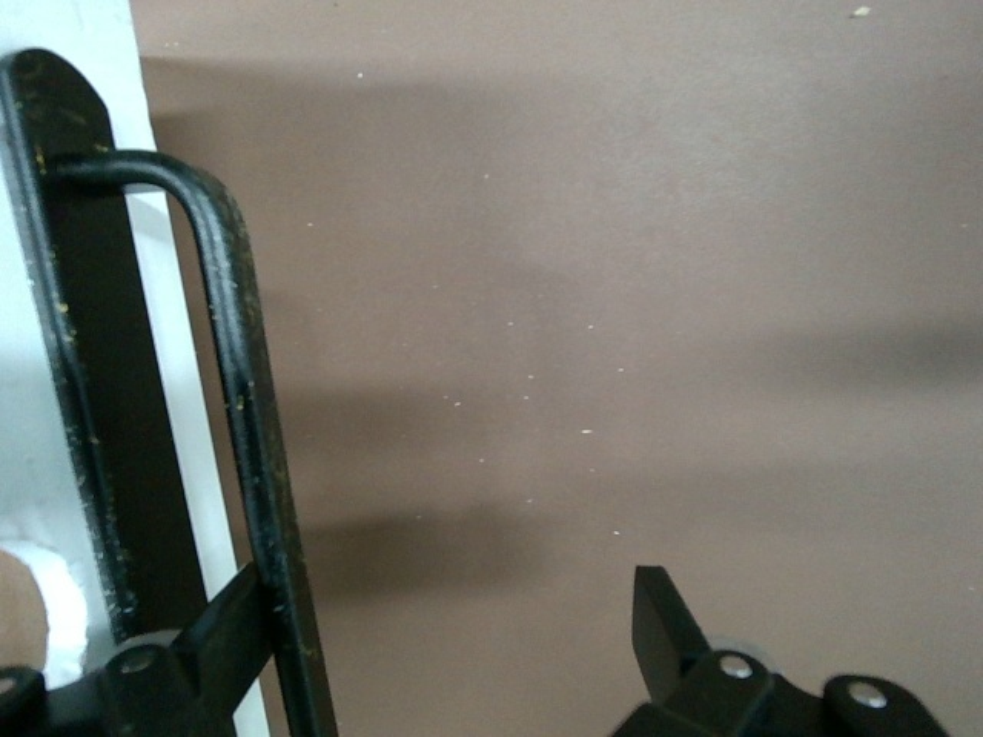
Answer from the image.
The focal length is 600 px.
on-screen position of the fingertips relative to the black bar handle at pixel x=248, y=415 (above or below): below
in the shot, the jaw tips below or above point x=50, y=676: above
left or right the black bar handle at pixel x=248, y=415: left
